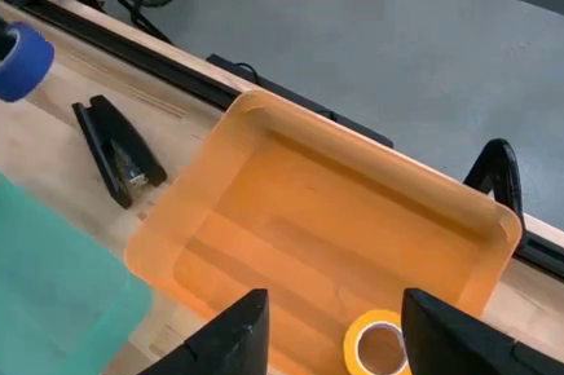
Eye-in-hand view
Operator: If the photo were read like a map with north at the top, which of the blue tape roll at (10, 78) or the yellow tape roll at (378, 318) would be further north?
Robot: the blue tape roll
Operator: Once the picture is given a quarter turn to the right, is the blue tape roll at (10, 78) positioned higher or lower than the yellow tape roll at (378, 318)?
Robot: higher
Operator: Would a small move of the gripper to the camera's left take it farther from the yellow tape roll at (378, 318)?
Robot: yes
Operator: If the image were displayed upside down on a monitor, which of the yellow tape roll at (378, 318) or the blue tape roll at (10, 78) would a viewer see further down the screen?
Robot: the blue tape roll
